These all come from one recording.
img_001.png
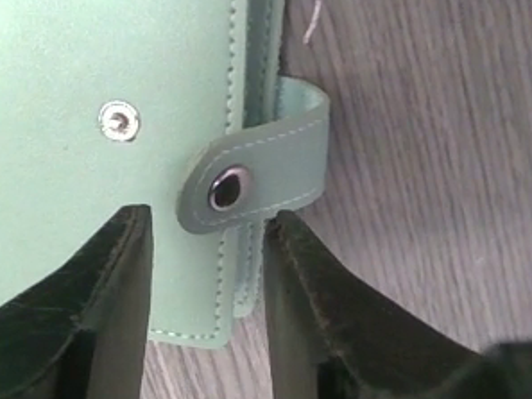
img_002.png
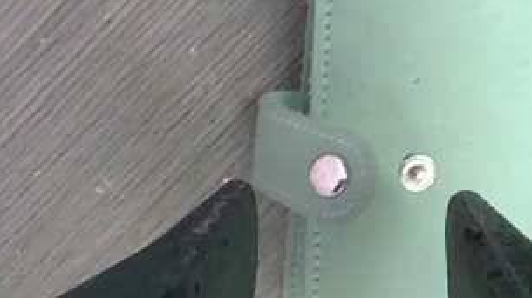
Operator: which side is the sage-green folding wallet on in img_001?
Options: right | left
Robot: left
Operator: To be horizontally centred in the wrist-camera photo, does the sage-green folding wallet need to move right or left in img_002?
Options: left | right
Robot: left
